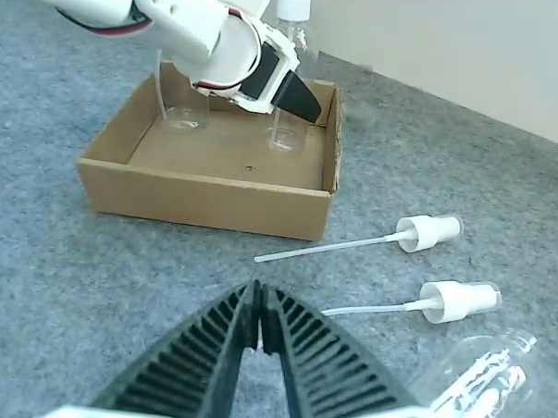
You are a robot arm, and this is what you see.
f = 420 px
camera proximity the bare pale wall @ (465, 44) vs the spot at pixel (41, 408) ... The spot at pixel (41, 408).
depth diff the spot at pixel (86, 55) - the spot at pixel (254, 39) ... 21.3 cm.
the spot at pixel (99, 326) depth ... 21.5 cm.
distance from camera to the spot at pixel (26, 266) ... 23.9 cm.
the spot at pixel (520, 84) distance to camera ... 39.0 cm.
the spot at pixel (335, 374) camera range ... 8.7 cm.
